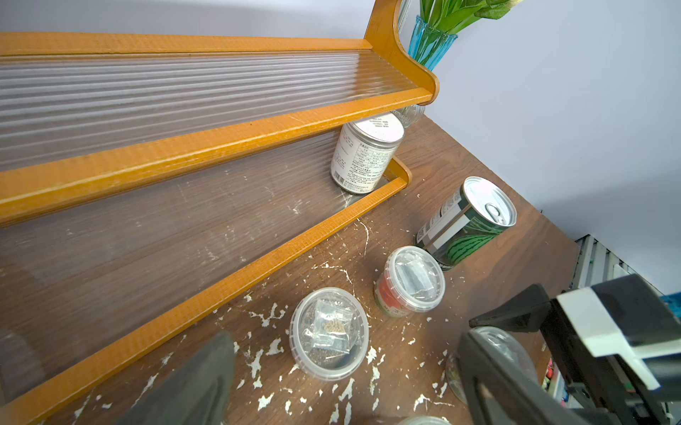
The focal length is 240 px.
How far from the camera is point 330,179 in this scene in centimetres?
39.6

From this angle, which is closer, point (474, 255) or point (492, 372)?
point (492, 372)

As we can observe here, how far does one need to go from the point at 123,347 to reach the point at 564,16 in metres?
0.81

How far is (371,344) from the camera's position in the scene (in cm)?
27.1

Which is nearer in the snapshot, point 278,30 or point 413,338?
point 413,338

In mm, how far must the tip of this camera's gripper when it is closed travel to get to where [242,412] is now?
181

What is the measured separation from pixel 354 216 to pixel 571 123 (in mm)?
539

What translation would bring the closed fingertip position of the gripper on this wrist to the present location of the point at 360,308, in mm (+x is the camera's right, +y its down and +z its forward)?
(15, 36, 126)

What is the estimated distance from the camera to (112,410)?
0.602 ft

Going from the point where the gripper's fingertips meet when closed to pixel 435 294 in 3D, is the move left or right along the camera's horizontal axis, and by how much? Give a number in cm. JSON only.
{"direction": "right", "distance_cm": 10.1}

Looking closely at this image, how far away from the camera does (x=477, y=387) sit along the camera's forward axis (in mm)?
78

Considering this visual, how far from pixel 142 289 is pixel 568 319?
0.34 meters

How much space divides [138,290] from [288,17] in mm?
553

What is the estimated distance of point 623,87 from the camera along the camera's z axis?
0.45 m

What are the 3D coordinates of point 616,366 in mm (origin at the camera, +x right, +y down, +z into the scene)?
(194, 105, 170)

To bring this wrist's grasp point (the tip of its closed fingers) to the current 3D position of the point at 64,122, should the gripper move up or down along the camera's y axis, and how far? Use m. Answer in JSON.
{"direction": "up", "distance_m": 0.099}

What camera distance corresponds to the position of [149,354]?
20.8cm

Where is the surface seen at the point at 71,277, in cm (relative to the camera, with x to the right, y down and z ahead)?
(-25.1, 5.8, 22.0)

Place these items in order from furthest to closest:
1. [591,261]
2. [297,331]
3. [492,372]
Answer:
[591,261]
[297,331]
[492,372]

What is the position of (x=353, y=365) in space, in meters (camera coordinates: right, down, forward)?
(0.008, 0.119, 0.195)

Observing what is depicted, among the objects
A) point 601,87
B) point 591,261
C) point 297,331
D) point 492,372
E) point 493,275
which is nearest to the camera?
point 492,372

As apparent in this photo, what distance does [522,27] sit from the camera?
51.4 centimetres

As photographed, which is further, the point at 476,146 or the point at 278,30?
the point at 476,146

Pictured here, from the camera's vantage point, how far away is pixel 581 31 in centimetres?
46.1

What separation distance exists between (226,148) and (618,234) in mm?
794

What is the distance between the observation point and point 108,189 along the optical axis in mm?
129

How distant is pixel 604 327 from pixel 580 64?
0.58 meters
